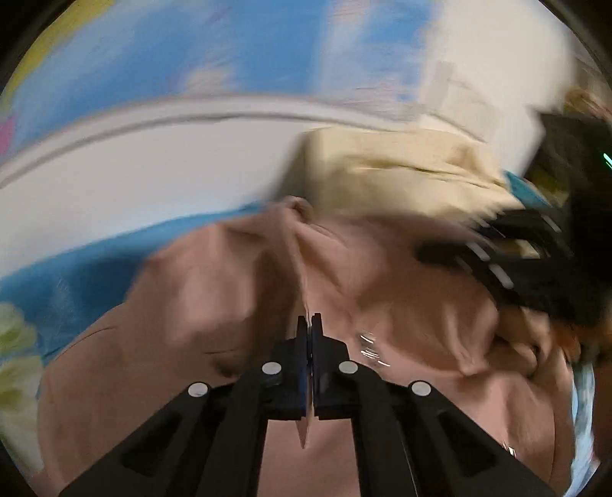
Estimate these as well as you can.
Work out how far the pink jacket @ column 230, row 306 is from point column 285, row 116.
15.5 centimeters
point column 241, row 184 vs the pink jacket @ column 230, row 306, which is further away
point column 241, row 184
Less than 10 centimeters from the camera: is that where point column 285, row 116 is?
no
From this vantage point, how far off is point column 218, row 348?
13.2 centimeters
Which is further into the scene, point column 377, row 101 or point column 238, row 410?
point column 377, row 101
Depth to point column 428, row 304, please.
14.7 centimeters
